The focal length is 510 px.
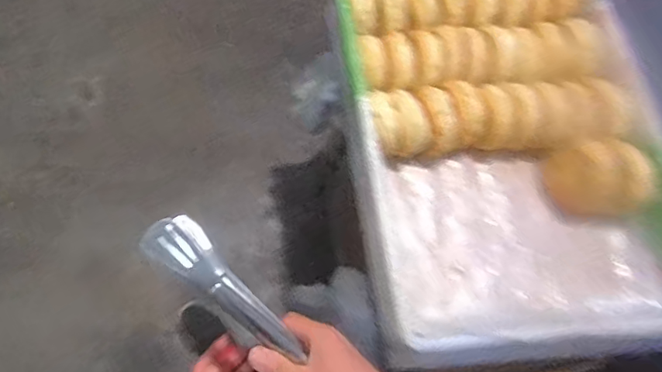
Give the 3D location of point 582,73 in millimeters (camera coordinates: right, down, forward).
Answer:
(370, -174, 843)

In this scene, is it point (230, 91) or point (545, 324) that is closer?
point (545, 324)

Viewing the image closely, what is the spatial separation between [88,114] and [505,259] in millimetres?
1507

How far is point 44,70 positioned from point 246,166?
2.711ft

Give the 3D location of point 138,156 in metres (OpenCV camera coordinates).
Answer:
(-0.729, -0.112, 1.846)

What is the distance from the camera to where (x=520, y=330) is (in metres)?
0.784

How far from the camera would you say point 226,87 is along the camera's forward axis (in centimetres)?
186.4

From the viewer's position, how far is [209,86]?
1.863m

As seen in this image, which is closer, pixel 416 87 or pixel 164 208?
pixel 416 87

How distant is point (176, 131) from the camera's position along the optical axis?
1.875m

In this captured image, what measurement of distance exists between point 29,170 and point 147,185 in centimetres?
41.8

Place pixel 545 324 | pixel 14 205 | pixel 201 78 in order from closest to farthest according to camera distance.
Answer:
pixel 545 324, pixel 14 205, pixel 201 78

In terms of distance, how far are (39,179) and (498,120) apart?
5.037 ft

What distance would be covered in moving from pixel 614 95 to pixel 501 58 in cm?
16.2

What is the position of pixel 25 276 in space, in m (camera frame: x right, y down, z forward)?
(-1.002, 0.299, 1.570)

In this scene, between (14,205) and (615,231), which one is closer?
(615,231)

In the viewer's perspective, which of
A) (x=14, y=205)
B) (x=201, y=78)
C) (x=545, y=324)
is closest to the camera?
(x=545, y=324)

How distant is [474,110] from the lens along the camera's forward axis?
32.17 inches

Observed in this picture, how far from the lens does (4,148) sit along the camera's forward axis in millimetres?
1619

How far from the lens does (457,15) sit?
2.807 feet

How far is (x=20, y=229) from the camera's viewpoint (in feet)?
5.155

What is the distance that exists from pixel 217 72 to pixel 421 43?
1170mm

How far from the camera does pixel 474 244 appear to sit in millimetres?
845
